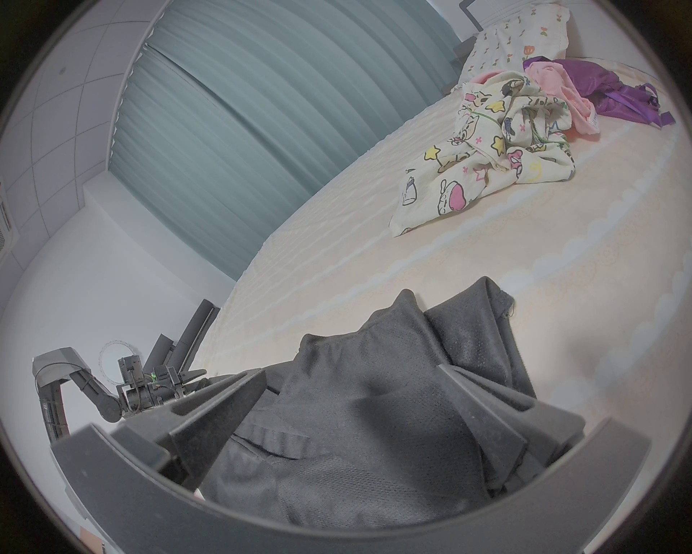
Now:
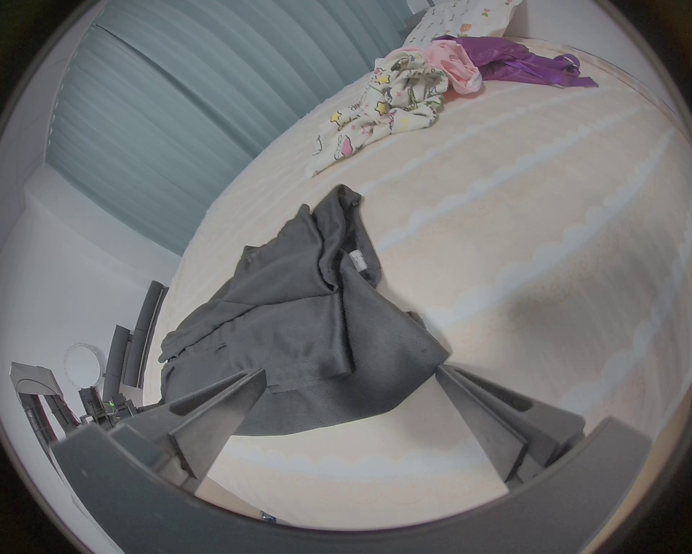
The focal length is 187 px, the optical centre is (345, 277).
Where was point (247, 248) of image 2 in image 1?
[309, 337]
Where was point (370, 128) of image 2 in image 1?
[484, 172]
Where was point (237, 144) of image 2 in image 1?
[297, 180]
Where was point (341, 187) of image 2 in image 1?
[486, 283]
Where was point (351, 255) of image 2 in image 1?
hidden
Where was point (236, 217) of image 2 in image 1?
[293, 263]
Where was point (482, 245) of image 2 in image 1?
out of view
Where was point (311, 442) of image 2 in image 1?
out of view
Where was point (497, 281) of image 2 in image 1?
out of view
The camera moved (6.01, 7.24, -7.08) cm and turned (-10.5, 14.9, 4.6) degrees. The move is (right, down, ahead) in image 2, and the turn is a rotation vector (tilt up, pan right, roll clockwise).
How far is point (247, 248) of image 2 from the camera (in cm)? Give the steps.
In image 1: (309, 337)
Lens distortion: too large to triangulate
Estimated depth ≈ 25.1 cm
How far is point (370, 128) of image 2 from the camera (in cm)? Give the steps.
In image 1: (484, 172)
Lens distortion: too large to triangulate
Estimated depth ≈ 23.5 cm
